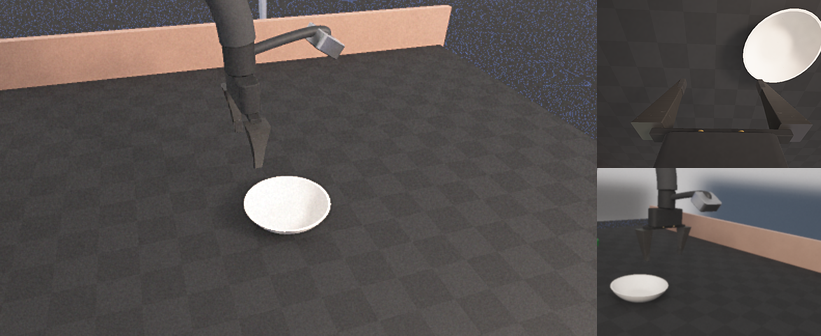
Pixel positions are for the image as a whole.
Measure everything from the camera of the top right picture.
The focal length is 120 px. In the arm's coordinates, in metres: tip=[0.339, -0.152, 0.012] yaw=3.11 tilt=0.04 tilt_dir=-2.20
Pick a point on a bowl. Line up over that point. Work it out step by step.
Bowl: at (783, 45)
Spot straight below the gripper: (720, 60)
Gap right in the picture ≈ 0.108 m
Gap up in the picture ≈ 0.030 m
Picture right, in the arm's axes = (cos(yaw), sin(yaw)) = (cos(3.11), sin(3.11)) = (-1.000, 0.032)
Picture up, in the arm's axes = (-sin(yaw), cos(yaw)) = (-0.032, -1.000)
Move = gap right × picture right + gap up × picture up = 0.108 × (-1.000, 0.032) + 0.030 × (-0.032, -1.000) = (-0.109, -0.027) m
Target = tip + move = (0.339, -0.152) + (-0.109, -0.027) = (0.230, -0.179) m
Distance to move = √((-0.109)² + (-0.027)²) = 0.112 m
Lined up already (within 0.02 m)? 0.112 ≥ 0.02, so no
